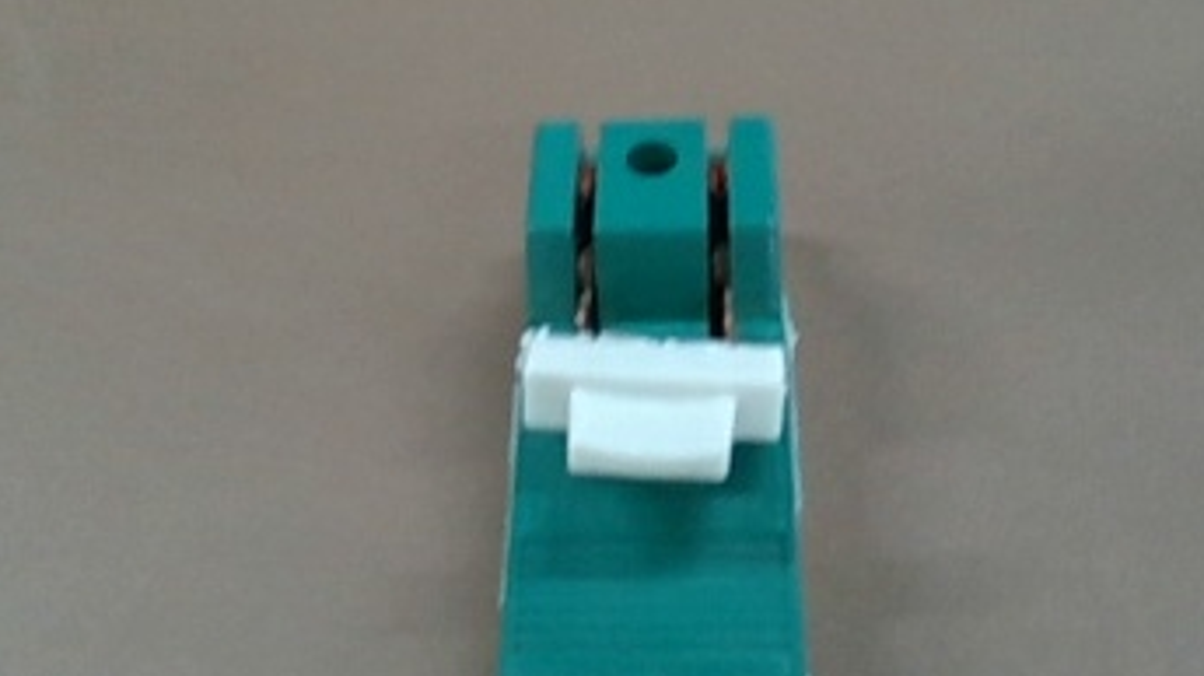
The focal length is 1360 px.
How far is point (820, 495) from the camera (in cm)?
23.8
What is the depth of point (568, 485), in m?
0.205
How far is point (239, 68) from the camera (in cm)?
32.3
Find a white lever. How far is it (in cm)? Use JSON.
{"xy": [649, 411], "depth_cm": 19.0}
